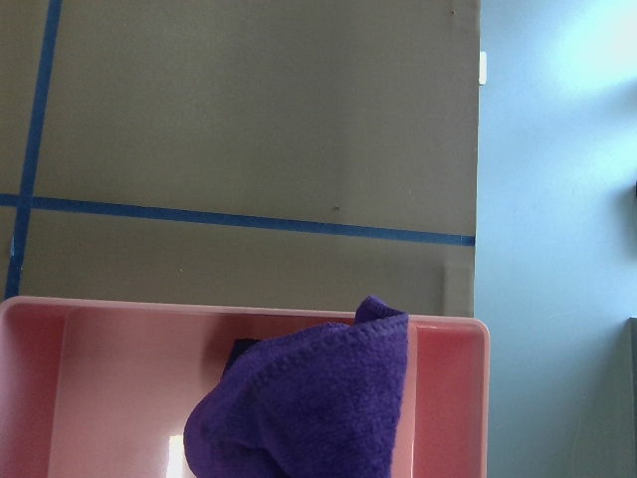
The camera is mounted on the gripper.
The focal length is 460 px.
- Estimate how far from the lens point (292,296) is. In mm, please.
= 411
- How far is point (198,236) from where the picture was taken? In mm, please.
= 400
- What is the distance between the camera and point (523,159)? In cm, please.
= 131.0
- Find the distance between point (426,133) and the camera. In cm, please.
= 45.4
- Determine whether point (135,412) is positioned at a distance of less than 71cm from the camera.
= yes
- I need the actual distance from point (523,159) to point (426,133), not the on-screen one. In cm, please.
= 98.6
